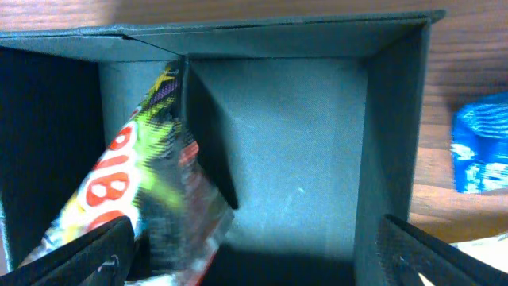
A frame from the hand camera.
Lateral shift needed to align the end effector with the small blue packet at x=480, y=122 in centimetres?
=> right by 11.9 cm
Along the gripper's pointing direction, how far is the fingertip plane from the small blue packet at x=480, y=122 in centimetres?
=> 5.4 cm
